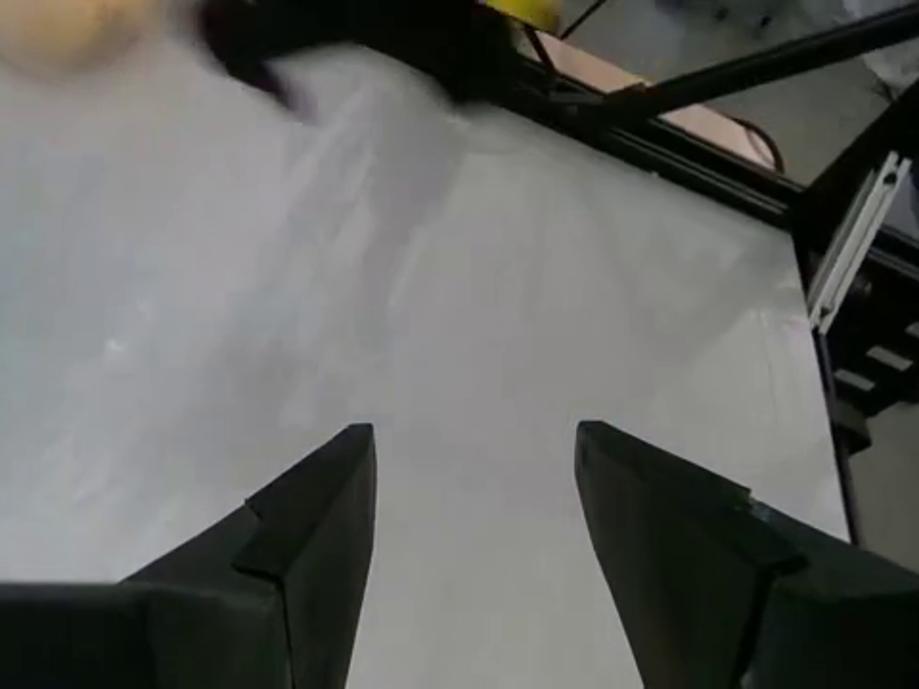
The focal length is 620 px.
can u tell if the beige bulb is left or right of gripper Answer: Left, no doubt.
How big a vertical shift, in the gripper's own frame, aims the gripper at the beige bulb? Round it. Answer: I'd say 4 in up.
How far ahead of your fingertips is the beige bulb, counting only the way the gripper faces? Round it. Answer: The beige bulb is 14 in ahead.
